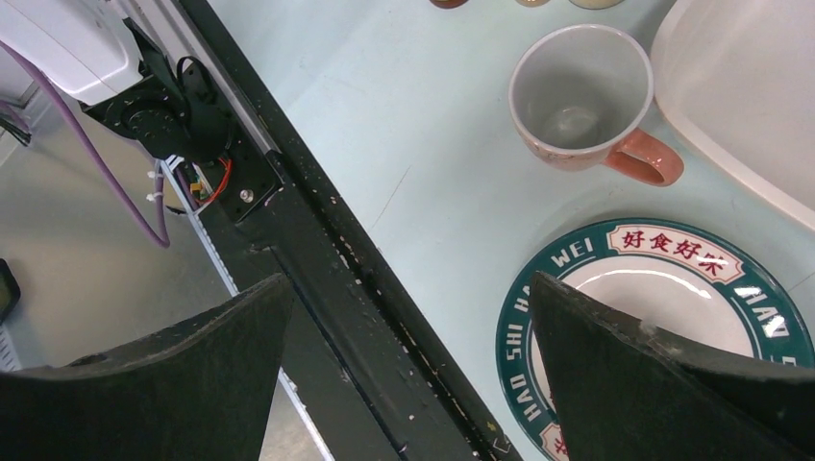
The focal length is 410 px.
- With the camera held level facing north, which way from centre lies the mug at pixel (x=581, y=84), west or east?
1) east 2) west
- 1)
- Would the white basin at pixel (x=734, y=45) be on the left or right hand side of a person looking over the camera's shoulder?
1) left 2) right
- 2)
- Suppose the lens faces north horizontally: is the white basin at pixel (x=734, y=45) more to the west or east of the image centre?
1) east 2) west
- 1)
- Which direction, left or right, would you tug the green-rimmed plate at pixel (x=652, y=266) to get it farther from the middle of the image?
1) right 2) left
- 1)
